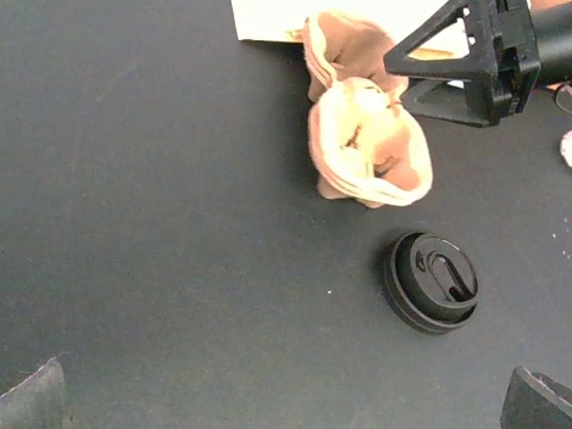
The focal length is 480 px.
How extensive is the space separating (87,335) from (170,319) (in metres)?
0.051

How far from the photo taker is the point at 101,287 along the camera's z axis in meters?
0.298

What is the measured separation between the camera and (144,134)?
1.219 feet

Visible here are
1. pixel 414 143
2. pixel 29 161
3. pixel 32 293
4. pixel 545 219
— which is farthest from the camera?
pixel 545 219

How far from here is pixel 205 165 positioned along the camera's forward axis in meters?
0.381

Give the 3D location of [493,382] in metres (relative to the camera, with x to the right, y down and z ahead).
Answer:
(0.171, 0.139, 0.388)

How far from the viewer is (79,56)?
38.5 centimetres

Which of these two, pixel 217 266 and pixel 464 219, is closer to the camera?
pixel 217 266

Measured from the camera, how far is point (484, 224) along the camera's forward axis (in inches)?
19.18

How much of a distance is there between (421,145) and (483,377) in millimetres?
202

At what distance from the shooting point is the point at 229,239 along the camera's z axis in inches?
13.97

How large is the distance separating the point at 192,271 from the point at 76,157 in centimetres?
11.5

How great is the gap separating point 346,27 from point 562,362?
1.240ft

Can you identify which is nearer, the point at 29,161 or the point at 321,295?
the point at 29,161

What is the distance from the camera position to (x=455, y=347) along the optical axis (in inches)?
15.37

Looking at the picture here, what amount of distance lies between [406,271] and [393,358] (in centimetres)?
6.9

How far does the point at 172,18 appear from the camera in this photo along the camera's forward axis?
1.481ft

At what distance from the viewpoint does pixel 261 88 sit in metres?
0.453

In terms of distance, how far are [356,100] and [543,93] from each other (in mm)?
430

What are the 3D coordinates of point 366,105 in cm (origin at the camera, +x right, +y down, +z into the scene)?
(7.0, -9.5, 42.0)

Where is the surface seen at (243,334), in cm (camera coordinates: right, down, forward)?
(-2.9, 8.1, 32.1)

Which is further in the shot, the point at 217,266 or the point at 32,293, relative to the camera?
the point at 217,266

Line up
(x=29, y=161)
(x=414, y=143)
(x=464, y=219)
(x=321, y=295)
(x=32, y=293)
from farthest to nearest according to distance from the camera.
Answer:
(x=464, y=219) → (x=414, y=143) → (x=321, y=295) → (x=29, y=161) → (x=32, y=293)
